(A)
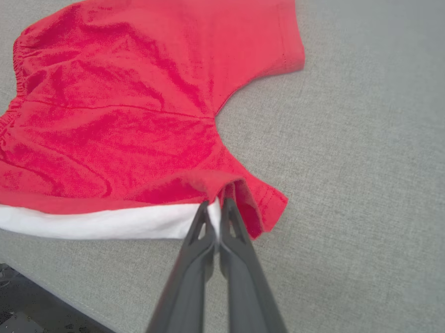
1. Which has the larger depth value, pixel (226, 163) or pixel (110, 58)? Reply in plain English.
Of pixel (226, 163) and pixel (110, 58), the more remote from the camera is pixel (110, 58).
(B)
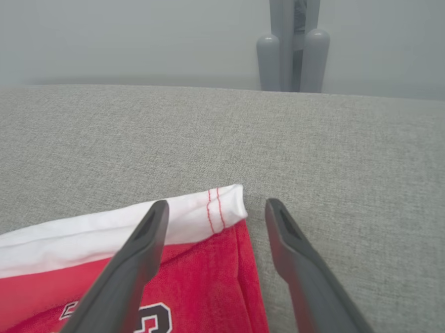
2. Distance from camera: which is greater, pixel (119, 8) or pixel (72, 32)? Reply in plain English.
Of pixel (119, 8) and pixel (72, 32), the one farther from the camera is pixel (72, 32).
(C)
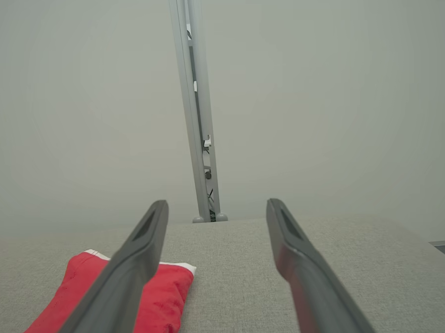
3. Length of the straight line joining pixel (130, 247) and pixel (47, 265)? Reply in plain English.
Taking depth into account, pixel (130, 247) and pixel (47, 265) are 40.6 cm apart.
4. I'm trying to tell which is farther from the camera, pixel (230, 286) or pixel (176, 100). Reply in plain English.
For pixel (230, 286) versus pixel (176, 100), the deeper object is pixel (176, 100).
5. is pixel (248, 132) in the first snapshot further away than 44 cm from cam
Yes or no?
no
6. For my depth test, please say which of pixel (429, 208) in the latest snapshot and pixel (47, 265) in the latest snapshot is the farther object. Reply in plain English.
Seen from the camera, of pixel (429, 208) in the latest snapshot and pixel (47, 265) in the latest snapshot the further one is pixel (429, 208) in the latest snapshot.
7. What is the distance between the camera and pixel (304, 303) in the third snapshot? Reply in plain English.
Along the camera's viewing axis, pixel (304, 303) in the third snapshot is 6.5 cm out.
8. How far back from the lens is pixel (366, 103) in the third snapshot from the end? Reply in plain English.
Measured from the camera, pixel (366, 103) in the third snapshot from the end is 20.9 cm away.
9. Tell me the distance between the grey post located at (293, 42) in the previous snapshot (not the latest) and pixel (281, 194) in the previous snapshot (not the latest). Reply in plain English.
The Euclidean distance from the grey post located at (293, 42) in the previous snapshot (not the latest) to pixel (281, 194) in the previous snapshot (not the latest) measures 34.0 cm.
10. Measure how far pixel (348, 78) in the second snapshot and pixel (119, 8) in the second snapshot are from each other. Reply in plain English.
Between pixel (348, 78) in the second snapshot and pixel (119, 8) in the second snapshot, the distance is 41.9 cm.
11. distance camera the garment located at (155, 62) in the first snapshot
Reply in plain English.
From the lens, the garment located at (155, 62) in the first snapshot is about 24.5 cm away.
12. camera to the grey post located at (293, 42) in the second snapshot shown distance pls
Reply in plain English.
From the lens, the grey post located at (293, 42) in the second snapshot shown is about 40.5 cm away.
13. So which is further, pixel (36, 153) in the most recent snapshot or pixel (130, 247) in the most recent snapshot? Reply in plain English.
Comparing pixel (130, 247) in the most recent snapshot and pixel (36, 153) in the most recent snapshot, the more distant object is pixel (36, 153) in the most recent snapshot.
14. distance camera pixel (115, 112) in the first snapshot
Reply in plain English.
The estimated depth of pixel (115, 112) in the first snapshot from the camera is 22.6 cm.
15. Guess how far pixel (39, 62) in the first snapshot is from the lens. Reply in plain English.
The distance from the camera to pixel (39, 62) in the first snapshot comes out to 25.4 cm.
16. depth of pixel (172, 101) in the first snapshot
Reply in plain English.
The distance from the camera to pixel (172, 101) in the first snapshot is 22.5 cm.
